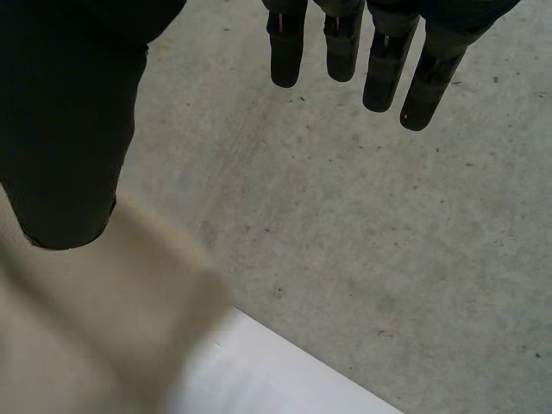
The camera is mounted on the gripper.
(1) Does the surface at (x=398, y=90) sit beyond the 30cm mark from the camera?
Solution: yes
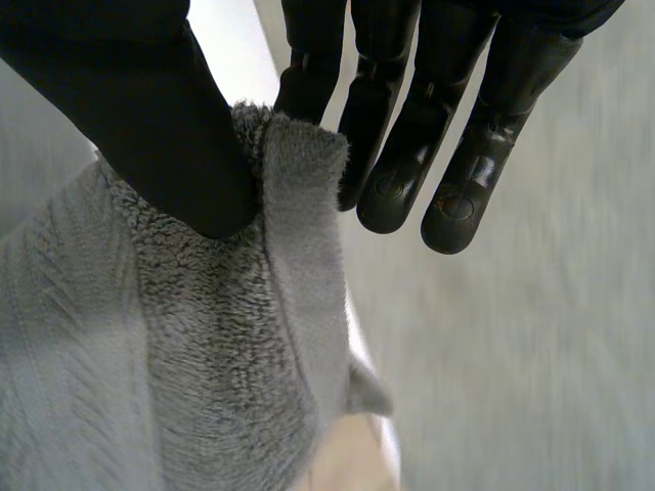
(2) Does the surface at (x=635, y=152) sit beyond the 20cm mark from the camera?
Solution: yes
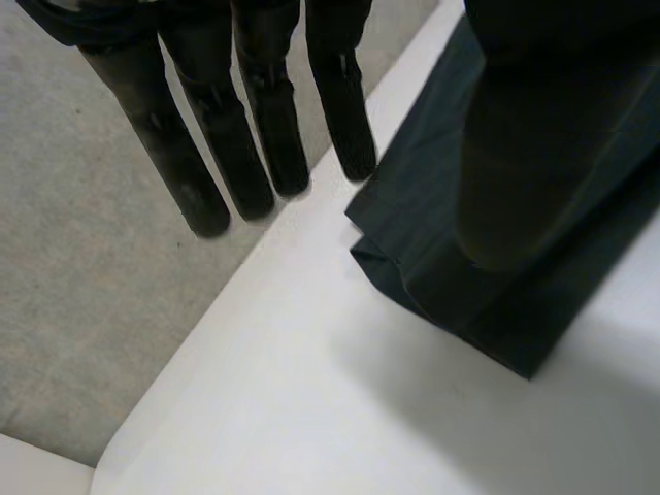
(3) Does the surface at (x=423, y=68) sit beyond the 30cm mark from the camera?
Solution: yes
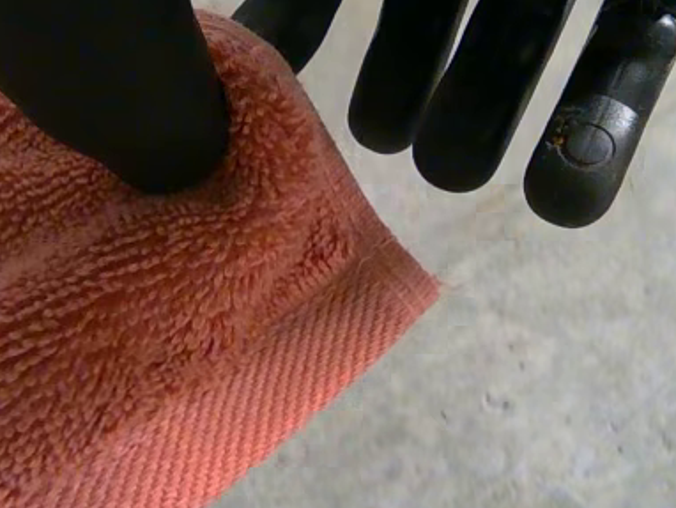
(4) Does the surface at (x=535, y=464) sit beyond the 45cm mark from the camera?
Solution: yes
